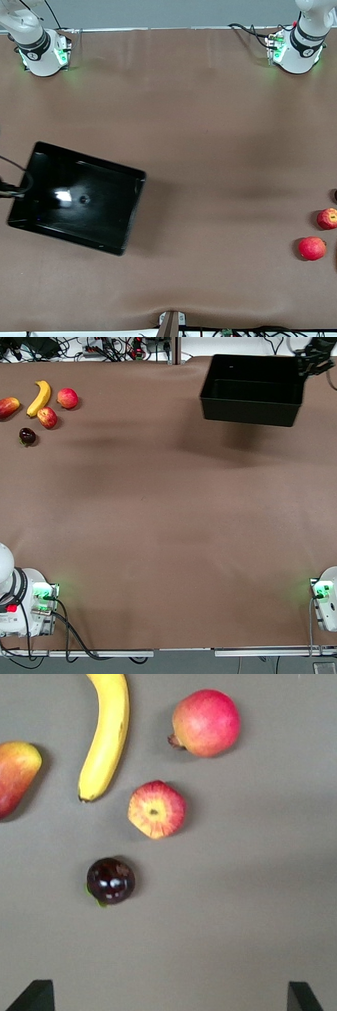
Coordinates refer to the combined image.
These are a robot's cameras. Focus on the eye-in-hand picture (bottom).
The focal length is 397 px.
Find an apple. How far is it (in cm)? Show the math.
Location: (156, 809)
Edges: (136, 789), (177, 830)
Apparent span = sqrt((177 - 136)^2 + (830 - 789)^2) = 58 px
True span ≈ 6.6 cm
Distance from the camera = focal length * true span / apparent span = 397 * 6.6 / 58 = 45.2 cm
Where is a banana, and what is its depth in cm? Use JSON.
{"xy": [104, 720], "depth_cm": 46.8}
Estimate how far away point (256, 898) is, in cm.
53.7
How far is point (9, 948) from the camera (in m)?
0.547
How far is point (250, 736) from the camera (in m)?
0.507
